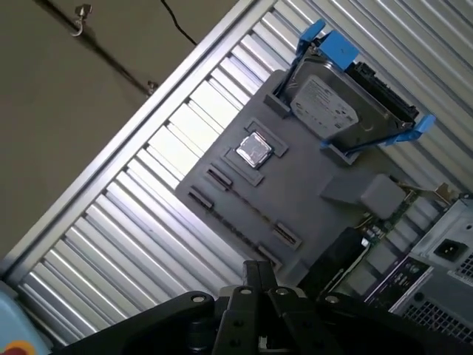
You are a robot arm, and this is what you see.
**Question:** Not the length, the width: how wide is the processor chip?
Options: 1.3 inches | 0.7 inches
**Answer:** 1.3 inches

